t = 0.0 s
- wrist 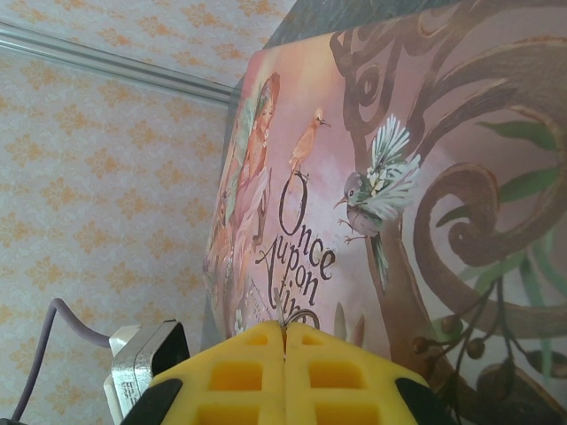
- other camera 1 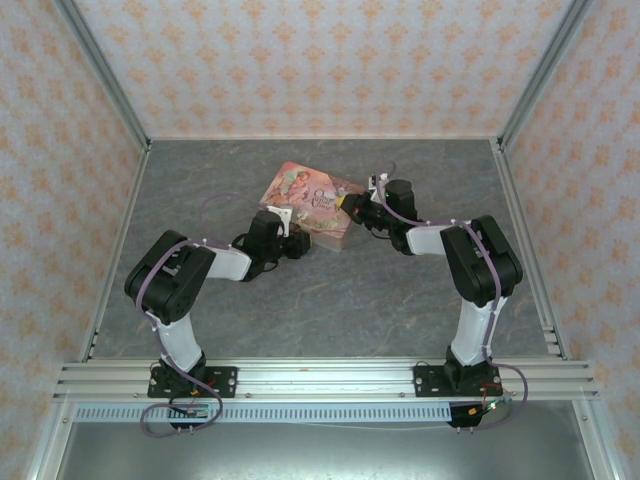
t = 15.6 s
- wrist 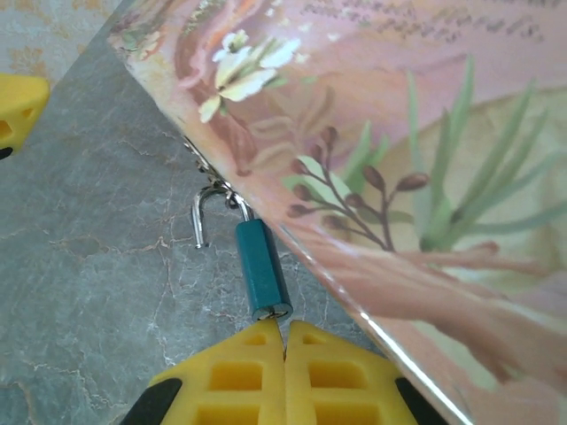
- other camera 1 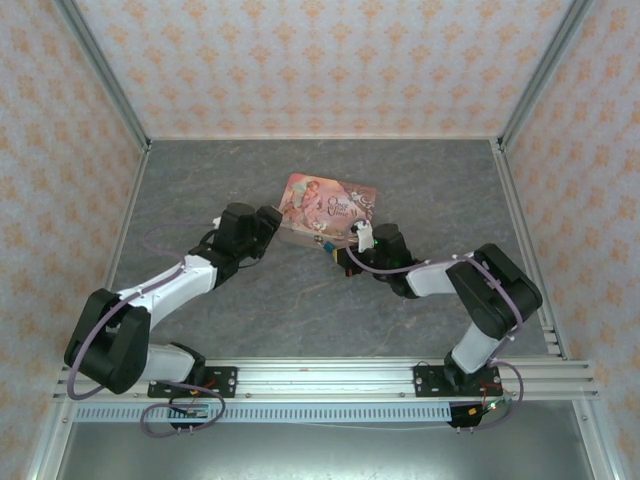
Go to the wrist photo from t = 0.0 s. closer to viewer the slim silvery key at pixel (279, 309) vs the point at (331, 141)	The point at (331, 141)
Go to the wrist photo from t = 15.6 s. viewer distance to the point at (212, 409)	5.9 centimetres
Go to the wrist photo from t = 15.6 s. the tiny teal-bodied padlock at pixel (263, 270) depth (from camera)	9.7 centimetres
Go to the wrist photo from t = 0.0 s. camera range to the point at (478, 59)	7.1 centimetres
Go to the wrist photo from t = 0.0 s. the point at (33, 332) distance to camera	59.6 centimetres
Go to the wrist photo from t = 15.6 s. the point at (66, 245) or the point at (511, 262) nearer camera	The point at (511, 262)
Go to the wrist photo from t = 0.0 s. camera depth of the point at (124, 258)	66.3 centimetres
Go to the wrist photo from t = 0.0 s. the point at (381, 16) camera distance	25.4 centimetres
